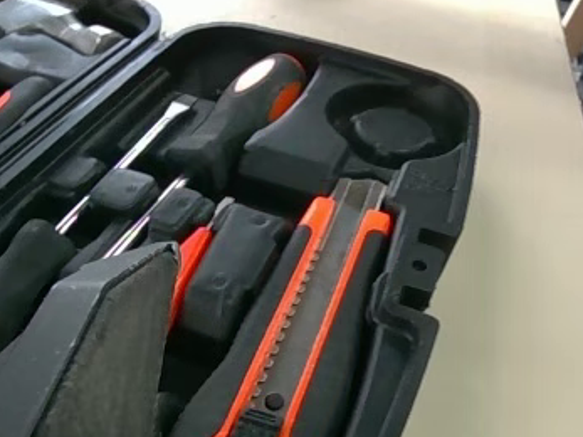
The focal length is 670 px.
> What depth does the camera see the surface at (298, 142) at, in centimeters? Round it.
25 cm
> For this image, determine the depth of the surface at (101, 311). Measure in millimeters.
76 mm
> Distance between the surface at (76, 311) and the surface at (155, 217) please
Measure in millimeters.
139 mm
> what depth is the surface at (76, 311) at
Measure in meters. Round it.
0.07 m
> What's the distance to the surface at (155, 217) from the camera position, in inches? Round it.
8 in
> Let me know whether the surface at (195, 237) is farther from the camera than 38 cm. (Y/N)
N
